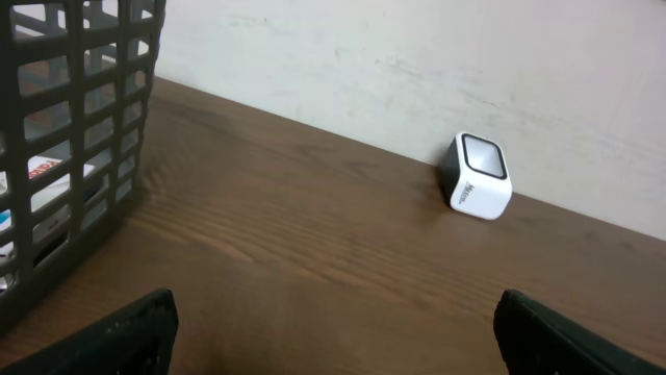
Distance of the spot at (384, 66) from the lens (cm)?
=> 53.9
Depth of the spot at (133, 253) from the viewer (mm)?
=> 278
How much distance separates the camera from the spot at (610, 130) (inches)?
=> 22.4
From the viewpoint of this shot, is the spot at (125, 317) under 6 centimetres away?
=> no
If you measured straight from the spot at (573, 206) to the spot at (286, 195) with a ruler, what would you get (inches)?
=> 22.6
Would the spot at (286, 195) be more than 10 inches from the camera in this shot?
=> yes
